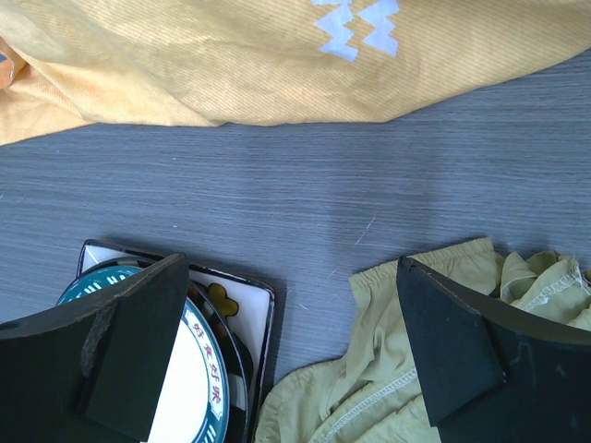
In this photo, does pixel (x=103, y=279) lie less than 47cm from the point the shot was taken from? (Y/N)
Y
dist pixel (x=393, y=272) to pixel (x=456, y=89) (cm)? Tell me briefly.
The estimated distance from pixel (x=456, y=89) to pixel (x=393, y=272) is 13.2cm.
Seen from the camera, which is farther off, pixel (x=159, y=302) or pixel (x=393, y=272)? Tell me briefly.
Between pixel (x=159, y=302) and pixel (x=393, y=272), the one lying at greater depth is pixel (x=393, y=272).
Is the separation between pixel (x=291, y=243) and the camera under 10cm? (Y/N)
N
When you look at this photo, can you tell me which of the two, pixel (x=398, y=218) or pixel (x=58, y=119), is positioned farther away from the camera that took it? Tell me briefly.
Of the two, pixel (x=398, y=218) and pixel (x=58, y=119), the farther is pixel (x=58, y=119).
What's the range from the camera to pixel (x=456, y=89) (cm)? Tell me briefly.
Pixel (x=456, y=89) lies at roughly 24.0cm from the camera.
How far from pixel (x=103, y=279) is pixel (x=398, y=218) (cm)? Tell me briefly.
distance from pixel (x=398, y=218) to pixel (x=103, y=279) is roughly 25.8cm
